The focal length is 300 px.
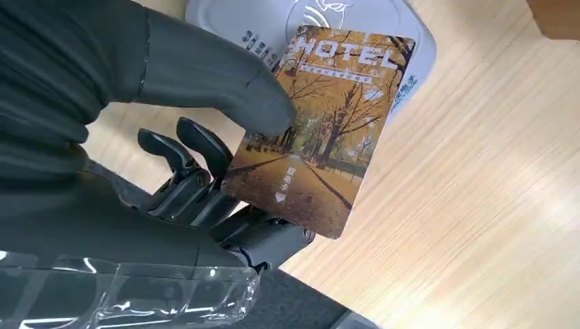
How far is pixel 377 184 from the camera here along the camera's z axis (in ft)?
0.719
